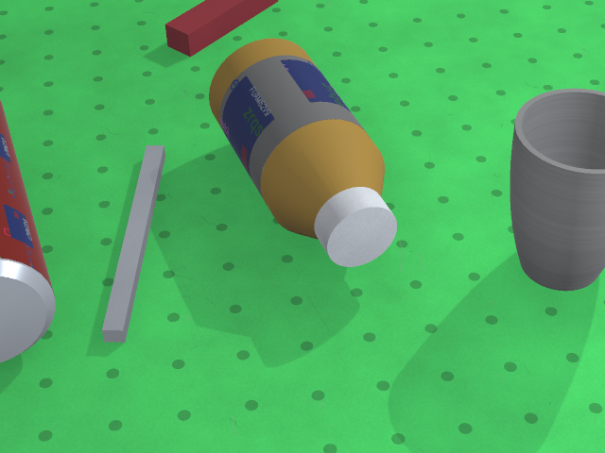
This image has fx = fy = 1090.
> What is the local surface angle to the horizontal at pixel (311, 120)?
4 degrees
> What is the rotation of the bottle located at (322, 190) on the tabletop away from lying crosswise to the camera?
68 degrees
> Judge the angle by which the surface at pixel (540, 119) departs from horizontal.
88 degrees
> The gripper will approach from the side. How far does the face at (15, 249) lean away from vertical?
49 degrees
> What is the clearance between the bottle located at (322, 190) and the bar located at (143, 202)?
2.7 centimetres
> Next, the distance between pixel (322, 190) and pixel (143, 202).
8.9 centimetres
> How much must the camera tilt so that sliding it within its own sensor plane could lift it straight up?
42 degrees
